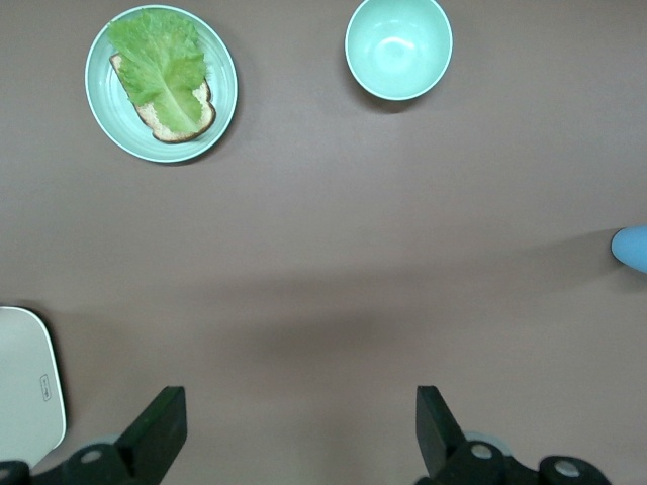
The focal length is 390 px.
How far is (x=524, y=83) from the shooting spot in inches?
21.60

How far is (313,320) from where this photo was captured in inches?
23.50

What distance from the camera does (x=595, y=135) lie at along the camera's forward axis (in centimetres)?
56.2

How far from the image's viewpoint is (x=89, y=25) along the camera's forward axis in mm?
527

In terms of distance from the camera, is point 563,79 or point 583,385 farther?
point 583,385

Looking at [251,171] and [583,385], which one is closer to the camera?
[251,171]

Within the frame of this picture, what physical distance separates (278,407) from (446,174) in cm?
44.1

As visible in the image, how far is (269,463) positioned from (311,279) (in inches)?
12.46

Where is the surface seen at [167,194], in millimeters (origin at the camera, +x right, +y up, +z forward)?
(-230, 76, 564)

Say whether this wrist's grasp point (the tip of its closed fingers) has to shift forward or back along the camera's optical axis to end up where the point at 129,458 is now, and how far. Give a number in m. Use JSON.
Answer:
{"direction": "back", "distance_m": 0.053}

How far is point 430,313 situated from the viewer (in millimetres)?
599

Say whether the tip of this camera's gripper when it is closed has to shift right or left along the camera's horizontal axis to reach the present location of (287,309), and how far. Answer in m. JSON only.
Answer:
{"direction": "left", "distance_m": 0.049}

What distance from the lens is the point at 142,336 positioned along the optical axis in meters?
0.597

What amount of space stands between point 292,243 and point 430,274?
8.32 inches

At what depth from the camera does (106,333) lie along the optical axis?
1.951ft

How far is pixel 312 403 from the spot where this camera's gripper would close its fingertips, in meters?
0.492

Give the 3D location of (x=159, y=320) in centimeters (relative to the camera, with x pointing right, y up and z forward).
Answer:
(-25.4, -11.3, 59.3)

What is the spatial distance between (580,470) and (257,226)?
51.3 cm

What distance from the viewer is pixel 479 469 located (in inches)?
3.80

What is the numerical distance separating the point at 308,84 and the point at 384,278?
0.299 meters

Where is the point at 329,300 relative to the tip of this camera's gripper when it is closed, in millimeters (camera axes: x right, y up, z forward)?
(14, -19, 428)

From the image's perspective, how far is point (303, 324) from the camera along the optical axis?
59.8 cm

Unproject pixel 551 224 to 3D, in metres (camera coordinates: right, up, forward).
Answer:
(0.336, 0.033, 0.582)

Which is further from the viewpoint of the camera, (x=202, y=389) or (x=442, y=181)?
(x=202, y=389)

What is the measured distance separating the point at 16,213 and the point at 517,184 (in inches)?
28.76
